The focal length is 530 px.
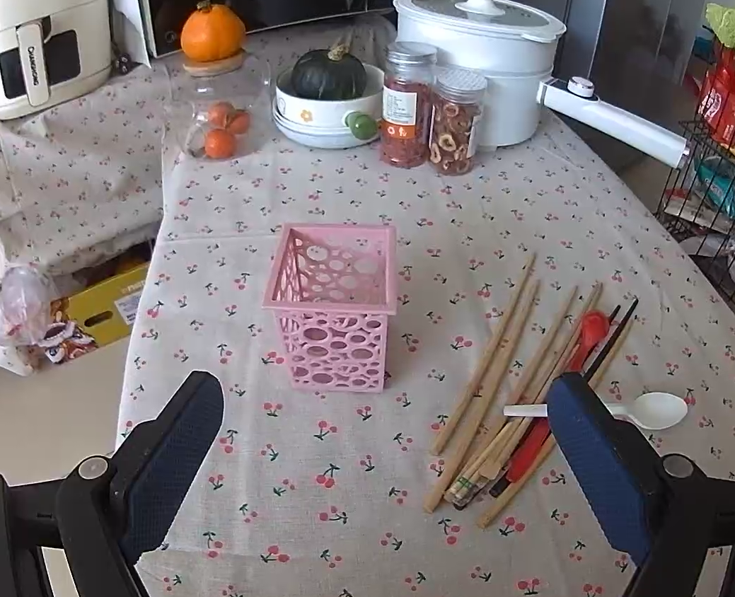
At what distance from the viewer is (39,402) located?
24.17 inches

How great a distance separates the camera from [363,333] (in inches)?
10.49

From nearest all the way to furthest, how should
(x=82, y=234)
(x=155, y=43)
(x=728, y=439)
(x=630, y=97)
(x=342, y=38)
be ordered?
(x=728, y=439) < (x=155, y=43) < (x=82, y=234) < (x=342, y=38) < (x=630, y=97)

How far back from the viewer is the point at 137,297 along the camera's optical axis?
0.681m

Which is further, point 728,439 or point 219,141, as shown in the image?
point 219,141

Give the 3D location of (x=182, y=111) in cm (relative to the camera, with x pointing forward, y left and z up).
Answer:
(47.3, 23.4, 22.8)

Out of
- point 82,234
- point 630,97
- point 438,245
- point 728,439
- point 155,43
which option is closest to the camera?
point 728,439

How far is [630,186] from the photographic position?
1.014m

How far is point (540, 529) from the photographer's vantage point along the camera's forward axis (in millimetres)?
247

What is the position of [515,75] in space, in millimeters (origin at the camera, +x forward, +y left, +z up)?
(459, -180, 270)

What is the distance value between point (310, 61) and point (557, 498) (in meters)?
0.546

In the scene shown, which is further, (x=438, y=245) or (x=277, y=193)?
(x=277, y=193)

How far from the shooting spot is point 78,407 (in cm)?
62.5

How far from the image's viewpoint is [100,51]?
1.626 feet

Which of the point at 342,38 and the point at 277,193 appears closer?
the point at 277,193

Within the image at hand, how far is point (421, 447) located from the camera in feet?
0.964

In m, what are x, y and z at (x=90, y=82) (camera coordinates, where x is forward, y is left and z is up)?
(0.502, 0.429, 0.314)

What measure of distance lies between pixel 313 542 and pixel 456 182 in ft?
1.375

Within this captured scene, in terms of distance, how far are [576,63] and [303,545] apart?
809mm

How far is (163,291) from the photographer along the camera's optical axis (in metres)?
0.383

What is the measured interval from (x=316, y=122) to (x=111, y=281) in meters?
0.432

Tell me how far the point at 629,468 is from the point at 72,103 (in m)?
0.725

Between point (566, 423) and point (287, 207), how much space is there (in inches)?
16.50
